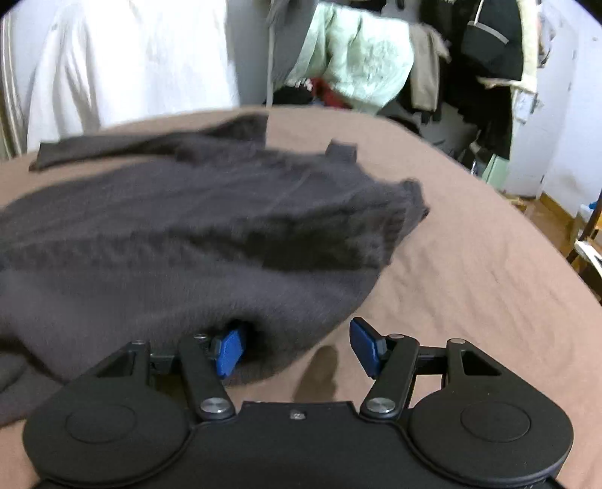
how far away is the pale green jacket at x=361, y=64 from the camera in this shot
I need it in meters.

0.806

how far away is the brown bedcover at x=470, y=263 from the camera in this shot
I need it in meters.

0.236

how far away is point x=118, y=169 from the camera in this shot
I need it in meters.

0.308

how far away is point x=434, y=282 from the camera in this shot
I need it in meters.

0.217

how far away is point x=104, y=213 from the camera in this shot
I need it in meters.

0.244

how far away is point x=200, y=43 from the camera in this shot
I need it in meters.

0.626

